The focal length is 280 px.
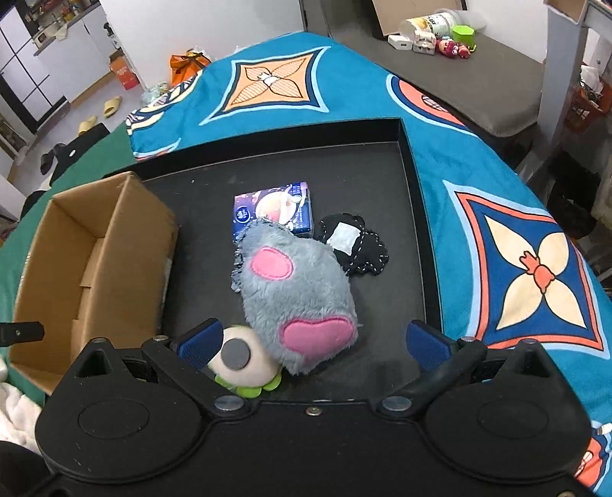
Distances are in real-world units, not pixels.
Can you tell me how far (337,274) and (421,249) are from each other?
10.0 cm

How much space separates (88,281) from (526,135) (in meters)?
0.67

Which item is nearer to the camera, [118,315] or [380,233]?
[118,315]

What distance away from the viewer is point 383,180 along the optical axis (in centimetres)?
26.8

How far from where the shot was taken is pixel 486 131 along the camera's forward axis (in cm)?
31.1

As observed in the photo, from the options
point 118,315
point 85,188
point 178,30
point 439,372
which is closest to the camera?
point 439,372

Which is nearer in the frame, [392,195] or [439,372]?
[439,372]

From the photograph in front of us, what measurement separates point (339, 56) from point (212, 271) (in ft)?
1.25

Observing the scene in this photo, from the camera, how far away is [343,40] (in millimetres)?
484

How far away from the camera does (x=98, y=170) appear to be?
377 millimetres

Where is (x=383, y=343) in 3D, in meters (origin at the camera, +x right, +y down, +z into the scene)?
(0.054, 0.072, 0.209)

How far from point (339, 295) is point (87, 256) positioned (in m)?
0.33

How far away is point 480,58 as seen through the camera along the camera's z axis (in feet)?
1.38

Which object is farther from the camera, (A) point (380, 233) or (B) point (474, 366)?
(A) point (380, 233)

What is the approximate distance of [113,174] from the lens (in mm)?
317

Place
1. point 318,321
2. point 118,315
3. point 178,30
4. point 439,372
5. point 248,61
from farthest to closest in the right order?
point 178,30 > point 248,61 > point 118,315 > point 318,321 > point 439,372

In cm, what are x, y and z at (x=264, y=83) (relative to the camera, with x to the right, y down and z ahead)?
(-7.8, -25.8, 37.9)

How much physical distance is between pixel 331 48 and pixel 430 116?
0.24m

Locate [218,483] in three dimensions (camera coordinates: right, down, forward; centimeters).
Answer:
(-1.6, 3.8, 3.3)

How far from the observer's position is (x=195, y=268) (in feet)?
0.86

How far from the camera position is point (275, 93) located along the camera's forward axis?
0.36m

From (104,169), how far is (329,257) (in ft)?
1.46

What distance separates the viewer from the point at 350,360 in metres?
0.21
